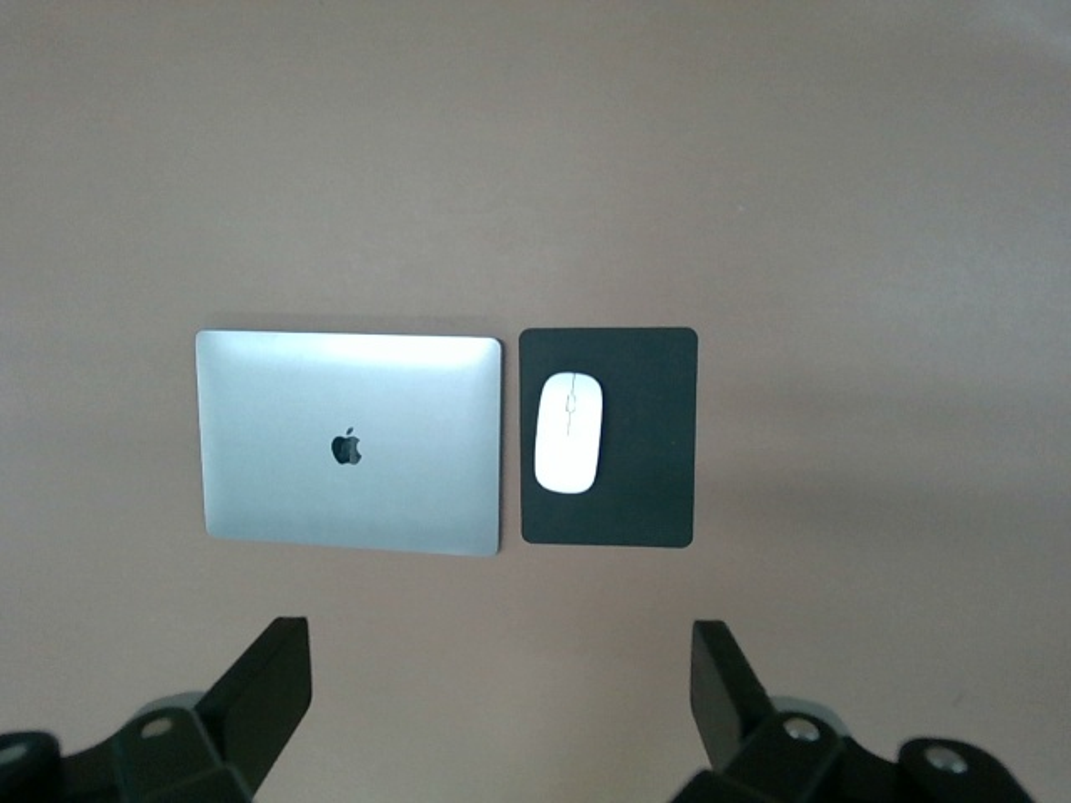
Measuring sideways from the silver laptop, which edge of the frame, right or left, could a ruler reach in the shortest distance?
left
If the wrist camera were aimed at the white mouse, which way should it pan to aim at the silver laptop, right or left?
left
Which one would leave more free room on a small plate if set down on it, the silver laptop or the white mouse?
the white mouse
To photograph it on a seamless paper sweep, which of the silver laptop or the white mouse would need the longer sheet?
the silver laptop
